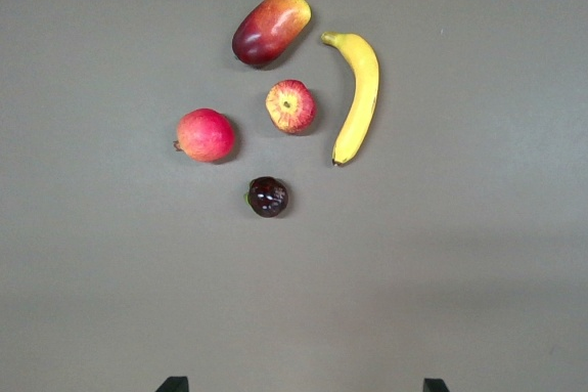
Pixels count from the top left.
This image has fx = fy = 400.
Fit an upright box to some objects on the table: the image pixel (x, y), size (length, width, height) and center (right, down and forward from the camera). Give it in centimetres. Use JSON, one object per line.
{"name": "red apple", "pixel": [207, 135], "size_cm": [7.4, 7.3, 7.1], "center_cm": [-12.1, -8.4, 61.3]}
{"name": "yellow banana", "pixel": [360, 56], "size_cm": [18.8, 7.4, 3.8], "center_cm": [8.6, -14.2, 59.8]}

